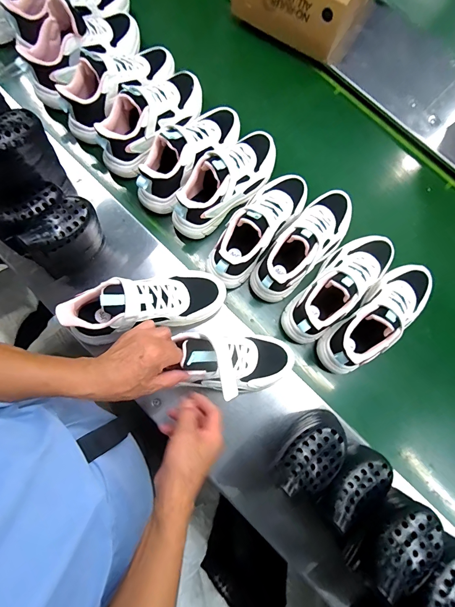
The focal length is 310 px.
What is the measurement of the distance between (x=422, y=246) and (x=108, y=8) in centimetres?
88.0

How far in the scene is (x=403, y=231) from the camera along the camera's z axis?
729 millimetres

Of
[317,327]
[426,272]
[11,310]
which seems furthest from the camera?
[11,310]

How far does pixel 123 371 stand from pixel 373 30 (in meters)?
0.937

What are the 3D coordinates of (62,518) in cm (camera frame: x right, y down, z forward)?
(-13.7, 17.9, 26.2)

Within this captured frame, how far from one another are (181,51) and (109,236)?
0.489 meters

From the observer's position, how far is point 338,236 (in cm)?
62.2

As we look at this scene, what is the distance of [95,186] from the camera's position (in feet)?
2.191

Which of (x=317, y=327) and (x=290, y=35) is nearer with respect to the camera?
(x=317, y=327)

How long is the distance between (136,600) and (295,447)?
24.7 centimetres

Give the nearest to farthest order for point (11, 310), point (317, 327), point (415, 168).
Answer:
1. point (317, 327)
2. point (415, 168)
3. point (11, 310)

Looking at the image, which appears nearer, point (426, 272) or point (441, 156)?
point (426, 272)

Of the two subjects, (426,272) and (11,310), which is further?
(11,310)

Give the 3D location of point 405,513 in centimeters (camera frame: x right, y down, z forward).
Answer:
(24.5, 28.9, 43.3)

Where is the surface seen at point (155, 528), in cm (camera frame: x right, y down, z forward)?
(-8.0, 24.9, 34.8)

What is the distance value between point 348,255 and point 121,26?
0.693 metres

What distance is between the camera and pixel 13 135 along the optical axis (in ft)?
1.603

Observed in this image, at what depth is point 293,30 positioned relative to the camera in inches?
27.13

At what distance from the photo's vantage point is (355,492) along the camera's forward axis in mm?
456

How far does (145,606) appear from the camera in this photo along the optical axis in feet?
1.019

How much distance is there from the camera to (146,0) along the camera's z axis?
0.765 metres

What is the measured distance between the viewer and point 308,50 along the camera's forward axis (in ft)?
2.327

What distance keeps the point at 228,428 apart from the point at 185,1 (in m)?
0.992
